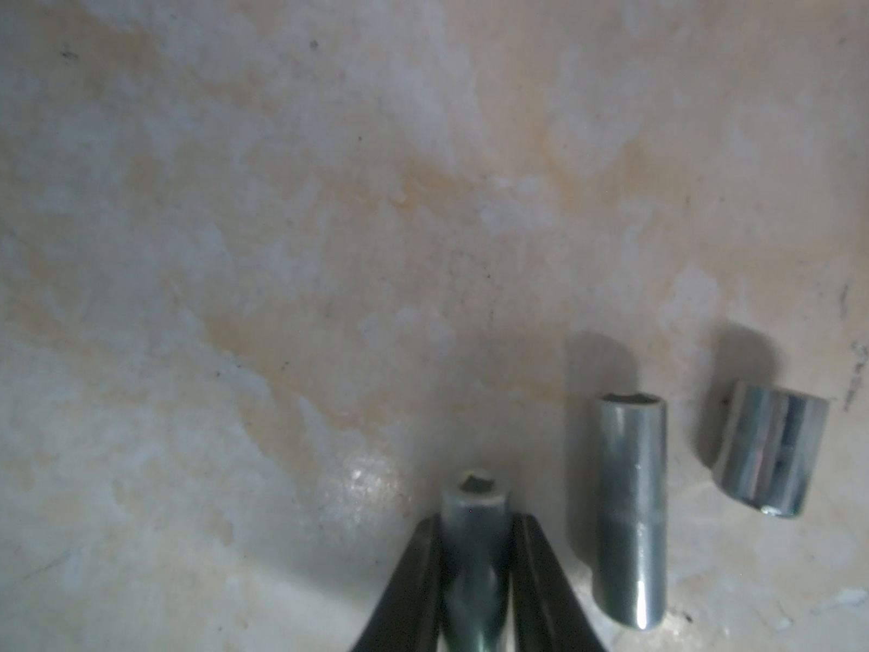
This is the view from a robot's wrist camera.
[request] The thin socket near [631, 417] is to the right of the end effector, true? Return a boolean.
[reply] true
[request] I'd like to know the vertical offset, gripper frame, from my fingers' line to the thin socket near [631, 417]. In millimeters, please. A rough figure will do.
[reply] up: 35 mm
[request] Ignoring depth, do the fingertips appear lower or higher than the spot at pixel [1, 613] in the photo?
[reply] higher
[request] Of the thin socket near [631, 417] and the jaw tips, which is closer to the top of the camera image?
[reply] the thin socket near [631, 417]
